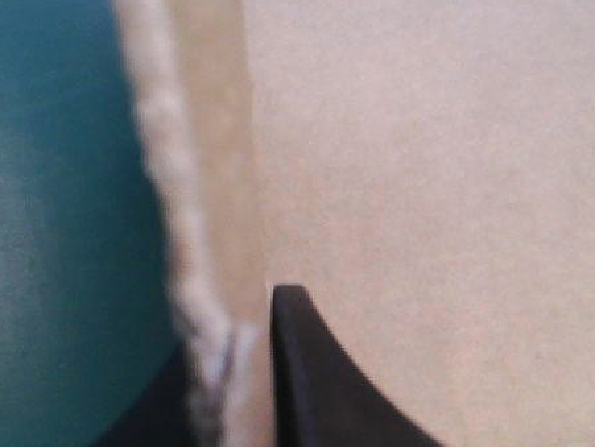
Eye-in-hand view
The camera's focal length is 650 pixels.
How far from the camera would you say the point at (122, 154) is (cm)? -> 14.7 centimeters or so.
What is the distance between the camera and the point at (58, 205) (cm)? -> Somewhere near 14.9 centimeters.
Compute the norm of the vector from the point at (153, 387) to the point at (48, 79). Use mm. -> Looks like 84 millimeters.
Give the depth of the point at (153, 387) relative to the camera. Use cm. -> Maybe 8.5 centimeters.
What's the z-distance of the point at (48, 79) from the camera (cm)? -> I'd estimate 13.9 centimeters.
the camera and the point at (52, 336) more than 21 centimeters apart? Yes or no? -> No
